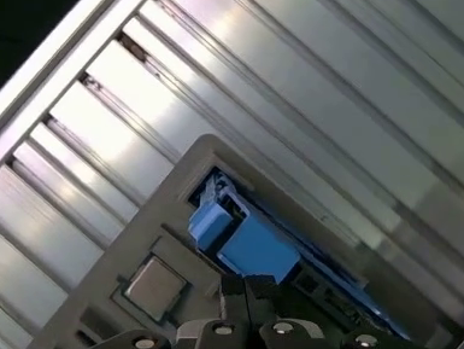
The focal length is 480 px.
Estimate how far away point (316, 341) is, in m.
0.108
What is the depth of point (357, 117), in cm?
35.1
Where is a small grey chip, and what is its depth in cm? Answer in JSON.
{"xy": [152, 283], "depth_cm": 32.6}
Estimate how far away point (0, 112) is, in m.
0.345
